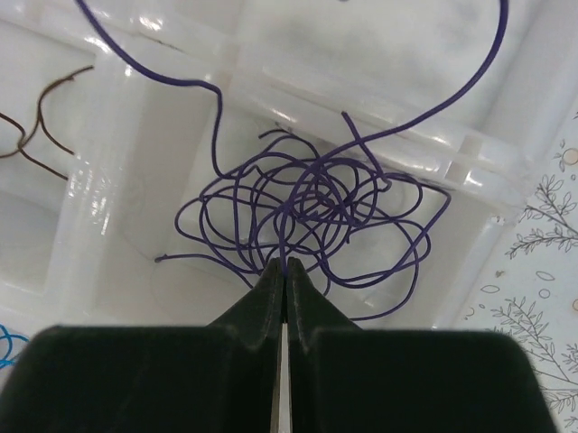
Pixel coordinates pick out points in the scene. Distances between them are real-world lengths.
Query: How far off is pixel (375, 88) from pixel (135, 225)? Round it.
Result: approx. 14 cm
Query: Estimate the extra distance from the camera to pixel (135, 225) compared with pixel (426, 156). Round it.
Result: approx. 3 cm
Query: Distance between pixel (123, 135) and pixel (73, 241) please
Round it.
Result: approx. 5 cm
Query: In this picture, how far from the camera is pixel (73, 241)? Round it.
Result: approx. 14 cm
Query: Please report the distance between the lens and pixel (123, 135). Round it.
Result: approx. 13 cm
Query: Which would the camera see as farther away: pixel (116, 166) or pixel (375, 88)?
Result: pixel (375, 88)
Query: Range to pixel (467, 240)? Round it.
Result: approx. 17 cm
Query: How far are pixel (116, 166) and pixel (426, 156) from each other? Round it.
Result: approx. 11 cm
